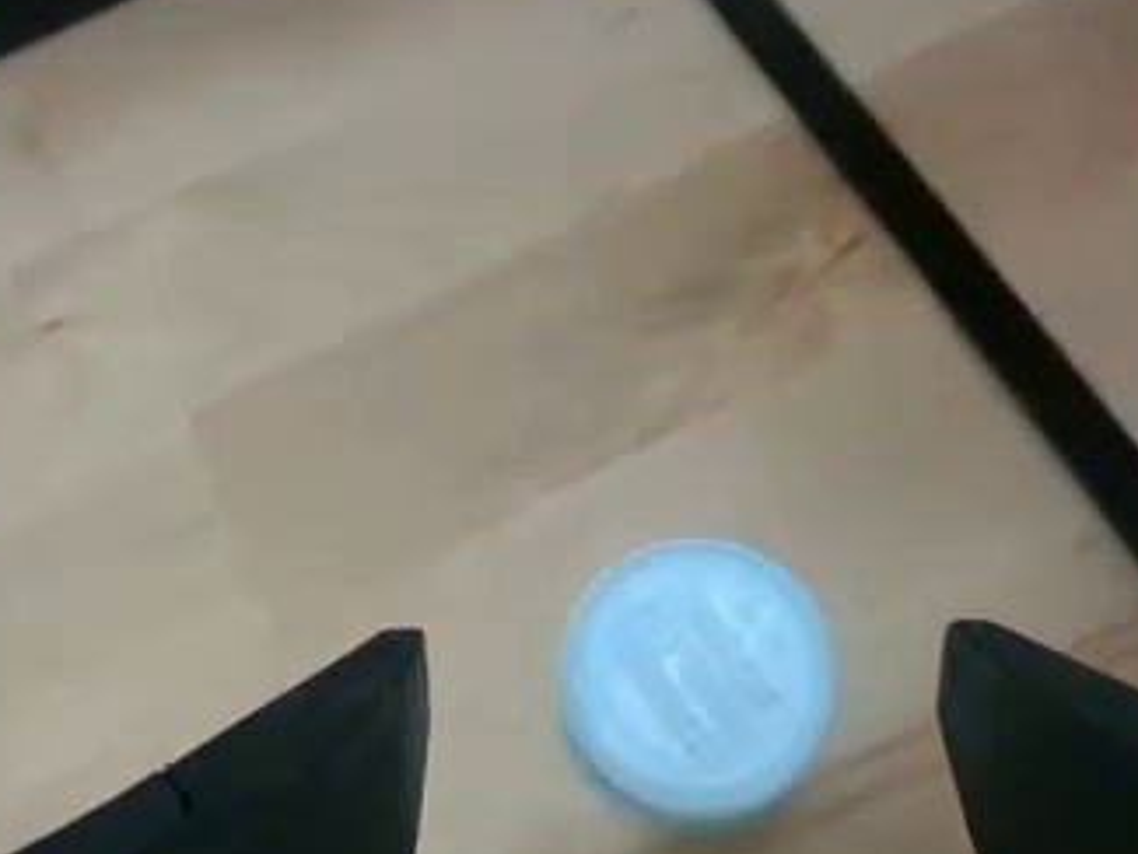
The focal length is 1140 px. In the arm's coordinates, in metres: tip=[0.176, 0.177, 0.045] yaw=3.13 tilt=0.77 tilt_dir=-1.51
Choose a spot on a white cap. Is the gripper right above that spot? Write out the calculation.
White cap: pixel (695, 680)
Spot straight below the gripper: (682, 677)
Offset right in the image ~ 0.001 m
Offset up in the image ~ -0.001 m
Image right, in the arm's axes = (cos(yaw), sin(yaw)) = (cos(3.13), sin(3.13)) = (-1.000, 0.012)
Image up, in the arm's axes = (-sin(yaw), cos(yaw)) = (-0.012, -1.000)
Move = offset right * image right + offset up * image up = 0.001 * (-1.000, 0.012) + (-0.001) * (-0.012, -1.000) = (-0.001, 0.001) m
New position = tip + move = (0.176, 0.177) + (-0.001, 0.001) = (0.175, 0.178) m
Length of the move = sqrt((-0.001)**2 + 0.001**2) = 0.001 m
Lined up (within 0.02 m)? 0.001 < 0.02, so yes
